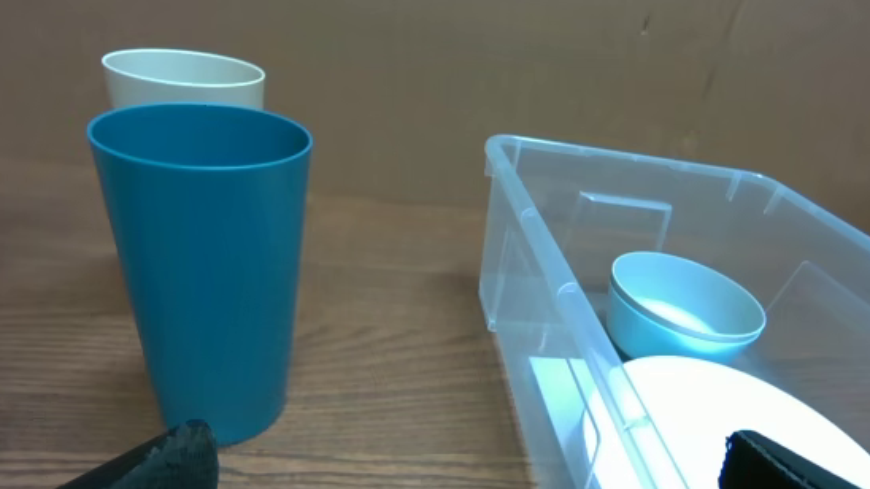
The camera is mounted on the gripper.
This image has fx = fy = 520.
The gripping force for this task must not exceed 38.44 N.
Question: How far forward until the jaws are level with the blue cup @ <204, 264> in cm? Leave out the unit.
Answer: 12.5

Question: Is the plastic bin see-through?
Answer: Yes, it is.

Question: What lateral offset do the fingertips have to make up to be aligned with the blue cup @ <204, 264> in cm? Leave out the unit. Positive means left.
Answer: +11.4

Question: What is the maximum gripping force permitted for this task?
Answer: 38.44 N

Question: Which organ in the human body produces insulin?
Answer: The pancreas

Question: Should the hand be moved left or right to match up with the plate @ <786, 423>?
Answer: right

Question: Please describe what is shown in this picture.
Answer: A blue cup and a white cup stand on a wooden surface beside a clear plastic bin holding light blue bowls and a white plate, with two dark gripper tips at the bottom edge.

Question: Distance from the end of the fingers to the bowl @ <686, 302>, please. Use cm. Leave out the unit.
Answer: 40.8

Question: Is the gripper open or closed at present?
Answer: The gripper is open.

